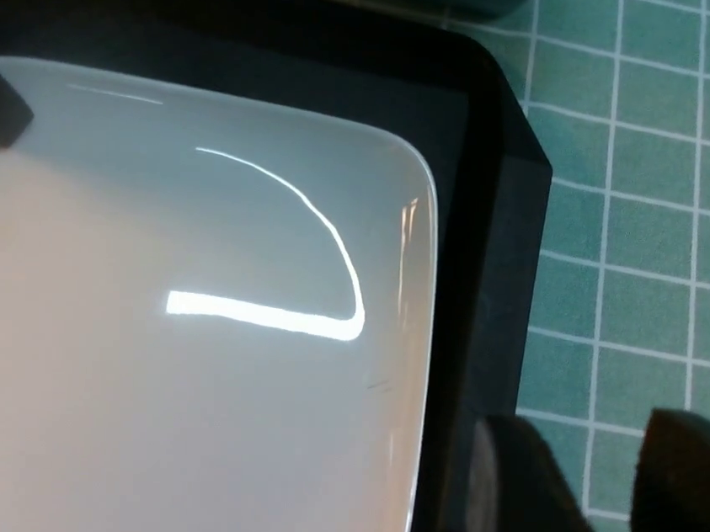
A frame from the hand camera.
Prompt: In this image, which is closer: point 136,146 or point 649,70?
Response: point 136,146

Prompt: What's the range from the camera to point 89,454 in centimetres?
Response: 32

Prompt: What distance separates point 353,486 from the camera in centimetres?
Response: 34

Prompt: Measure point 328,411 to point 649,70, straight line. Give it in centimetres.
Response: 26

